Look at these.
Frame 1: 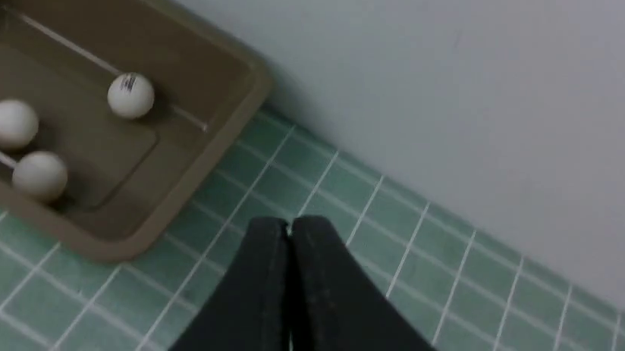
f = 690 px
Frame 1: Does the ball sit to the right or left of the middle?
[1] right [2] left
2

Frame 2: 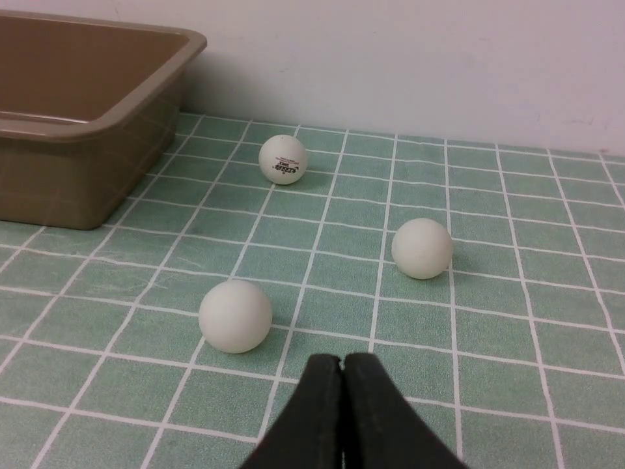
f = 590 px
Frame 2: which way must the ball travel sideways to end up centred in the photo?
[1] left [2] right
1

